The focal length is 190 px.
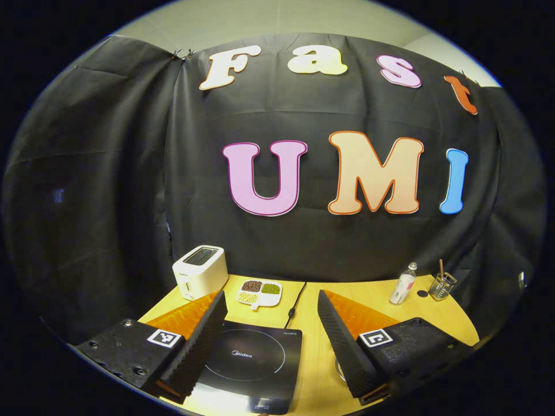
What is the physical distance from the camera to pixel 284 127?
54.6 cm

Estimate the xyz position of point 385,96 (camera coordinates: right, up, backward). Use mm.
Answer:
(395, 465, -466)

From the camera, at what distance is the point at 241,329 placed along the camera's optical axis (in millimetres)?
360

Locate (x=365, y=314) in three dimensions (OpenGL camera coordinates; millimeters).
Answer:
(59, -79, -92)

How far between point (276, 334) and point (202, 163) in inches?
26.07

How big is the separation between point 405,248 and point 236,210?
2.124 feet

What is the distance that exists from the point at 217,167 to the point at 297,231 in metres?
0.379

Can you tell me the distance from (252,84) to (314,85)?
0.723 feet

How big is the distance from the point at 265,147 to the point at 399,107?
530 mm

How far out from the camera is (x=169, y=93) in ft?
1.883

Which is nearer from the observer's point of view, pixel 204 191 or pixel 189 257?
pixel 189 257

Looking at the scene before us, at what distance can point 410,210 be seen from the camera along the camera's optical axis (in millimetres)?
525

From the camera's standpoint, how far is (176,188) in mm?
653

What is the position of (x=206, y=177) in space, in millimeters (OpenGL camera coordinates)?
(-260, 127, -632)

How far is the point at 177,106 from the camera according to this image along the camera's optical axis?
60.2 cm

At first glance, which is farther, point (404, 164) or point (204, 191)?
point (204, 191)

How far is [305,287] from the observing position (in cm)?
60.5

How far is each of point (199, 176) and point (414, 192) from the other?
0.778 m

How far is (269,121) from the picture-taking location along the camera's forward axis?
55.0cm

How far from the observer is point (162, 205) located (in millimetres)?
660
